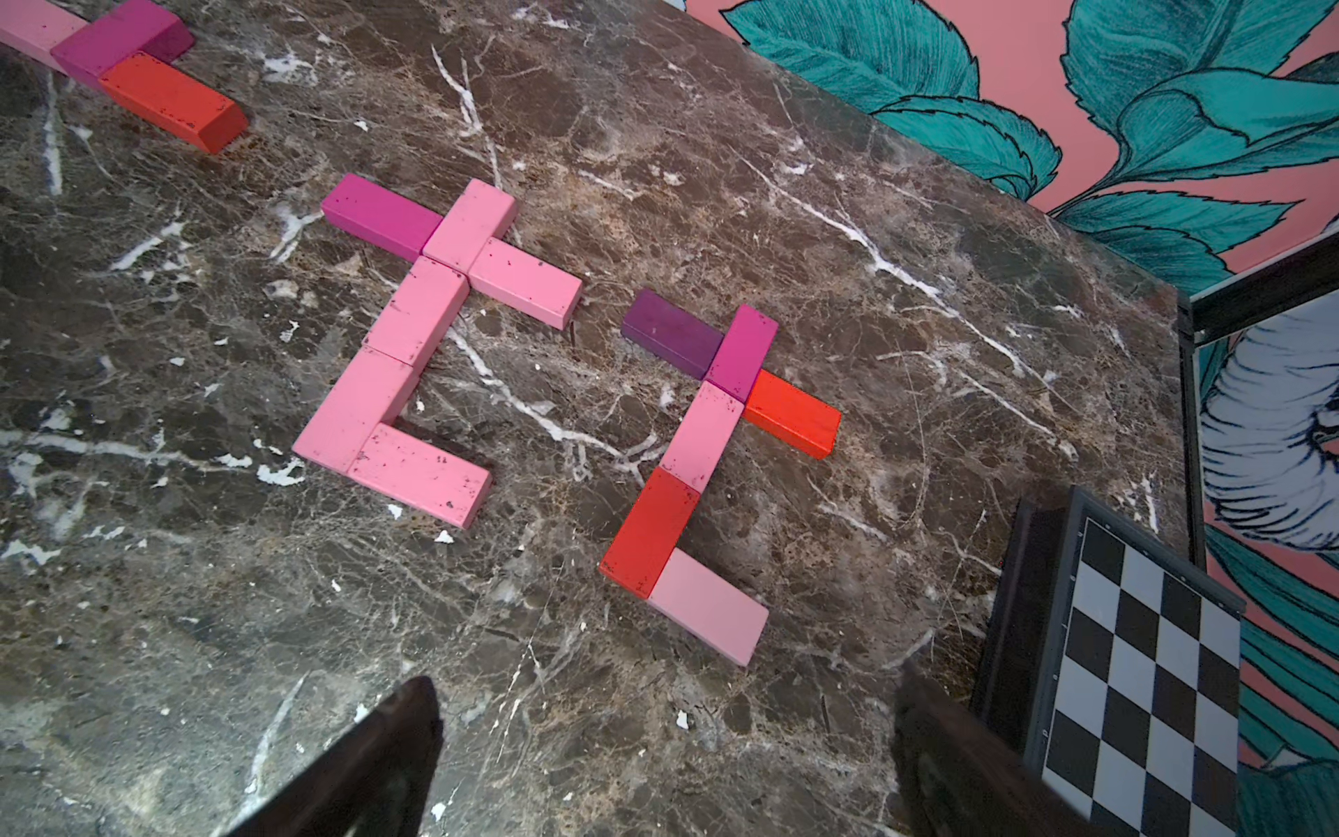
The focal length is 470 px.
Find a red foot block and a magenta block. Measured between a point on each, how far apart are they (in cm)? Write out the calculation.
Red foot block: pixel (662, 510), depth: about 25.8 cm
Magenta block: pixel (379, 216), depth: about 27.6 cm
Offset across the image: about 23.0 cm
Depth offset = 27.6 - 25.8 = 1.8 cm
Total distance = sqrt(offset across the image^2 + depth offset^2) = sqrt(23.0^2 + 1.8^2) = 23.1 cm
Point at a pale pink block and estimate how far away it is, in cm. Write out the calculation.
Position in the image: (694, 597)
Edges: (660, 574), (757, 640)
Size in the image = sqrt((757 - 660)^2 + (640 - 574)^2) = 117 px
Physical size: about 6.0 cm
Depth = focal length * physical size / size in the image = 470 * 6.0 / 117 = 24.1 cm
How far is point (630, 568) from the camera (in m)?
0.24
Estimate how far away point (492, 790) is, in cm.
21.5
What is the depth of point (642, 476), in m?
0.28
